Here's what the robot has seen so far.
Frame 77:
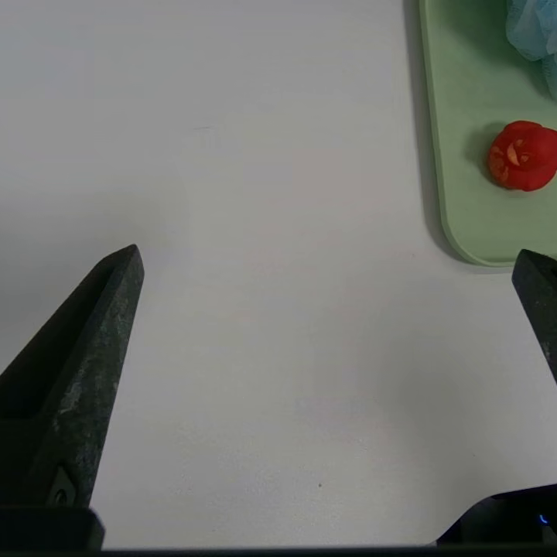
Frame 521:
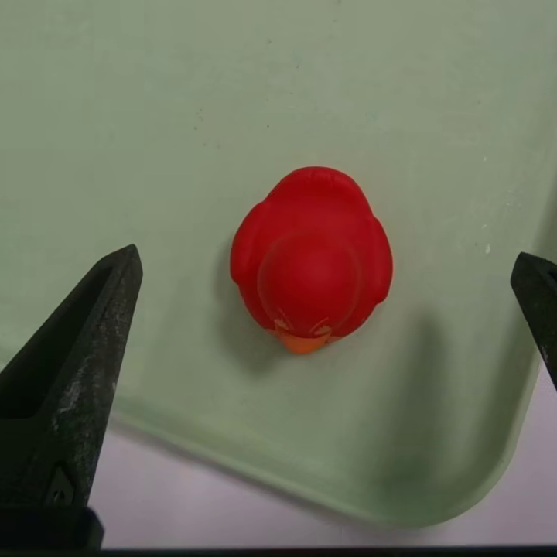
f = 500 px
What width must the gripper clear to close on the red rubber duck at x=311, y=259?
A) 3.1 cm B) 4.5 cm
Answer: B)
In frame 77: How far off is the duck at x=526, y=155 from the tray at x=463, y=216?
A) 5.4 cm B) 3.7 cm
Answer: A)
